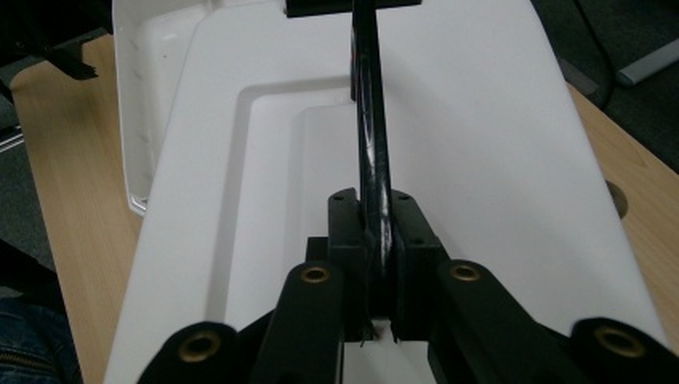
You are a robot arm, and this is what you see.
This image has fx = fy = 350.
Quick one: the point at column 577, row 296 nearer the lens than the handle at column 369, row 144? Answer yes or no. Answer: no
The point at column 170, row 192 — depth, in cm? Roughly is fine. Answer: 17 cm
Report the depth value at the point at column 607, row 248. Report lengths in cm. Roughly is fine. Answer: 12 cm
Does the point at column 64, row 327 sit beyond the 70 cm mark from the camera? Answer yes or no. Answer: no
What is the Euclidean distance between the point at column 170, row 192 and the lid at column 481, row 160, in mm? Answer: 151 mm
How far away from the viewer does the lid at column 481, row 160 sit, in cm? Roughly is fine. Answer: 16 cm
